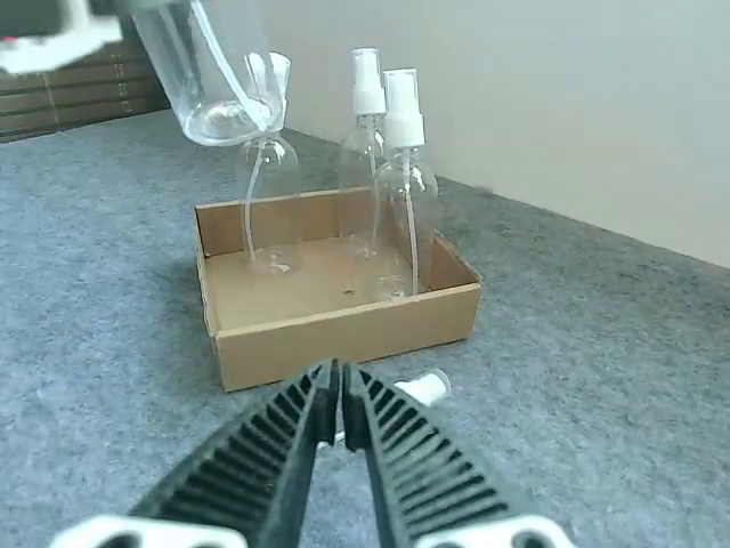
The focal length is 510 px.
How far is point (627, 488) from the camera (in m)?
0.24
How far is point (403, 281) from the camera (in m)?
0.36
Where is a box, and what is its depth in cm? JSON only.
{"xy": [275, 324], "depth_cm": 26.1}
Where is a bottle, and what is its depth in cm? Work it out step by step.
Pixel: (361, 151)
Endpoints: (359, 256), (364, 48)
Apparent span = √((364 − 359)² + (256 − 48)²) = 208 px
True span ≈ 14.6 cm
Depth = focal length × true span ÷ apparent span = 510 × 14.6 ÷ 208 = 35.8 cm
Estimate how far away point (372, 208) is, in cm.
32.9
